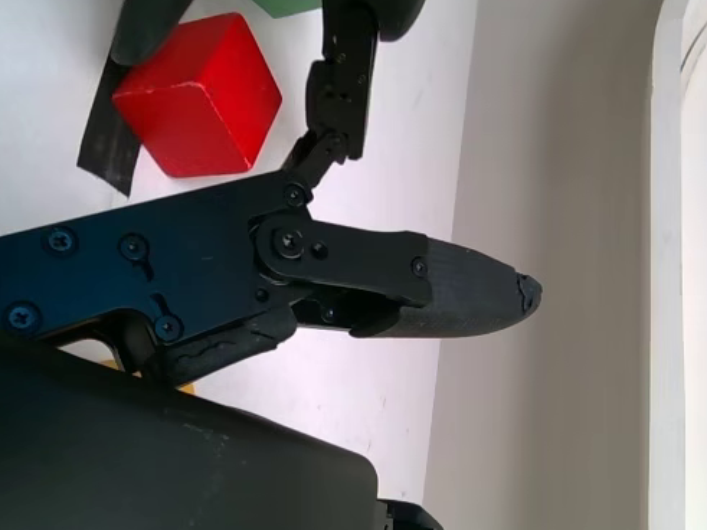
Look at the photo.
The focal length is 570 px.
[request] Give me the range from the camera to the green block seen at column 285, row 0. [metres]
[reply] I'd estimate 0.309 metres.
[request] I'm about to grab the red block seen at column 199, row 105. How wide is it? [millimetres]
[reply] That'd be about 61 millimetres.
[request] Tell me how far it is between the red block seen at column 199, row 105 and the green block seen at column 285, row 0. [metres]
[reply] I get 0.138 metres.
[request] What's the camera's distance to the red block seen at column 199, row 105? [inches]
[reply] Its depth is about 8.3 inches.
